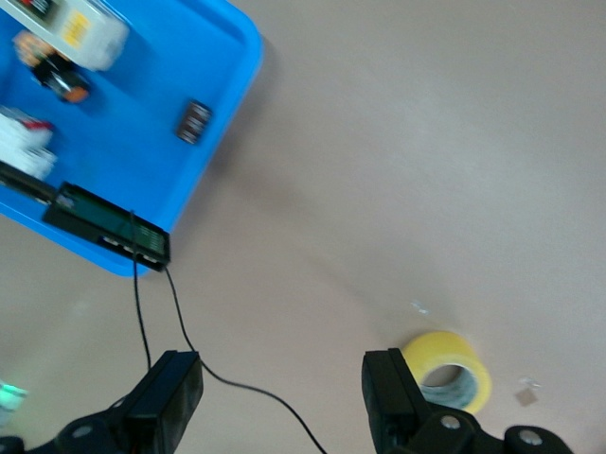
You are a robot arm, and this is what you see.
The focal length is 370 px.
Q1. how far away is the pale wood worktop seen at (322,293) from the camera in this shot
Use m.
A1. Not found.

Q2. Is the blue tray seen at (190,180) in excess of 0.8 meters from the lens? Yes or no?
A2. No.

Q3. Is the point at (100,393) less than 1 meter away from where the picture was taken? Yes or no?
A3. Yes.

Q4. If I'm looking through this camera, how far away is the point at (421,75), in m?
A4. 0.399

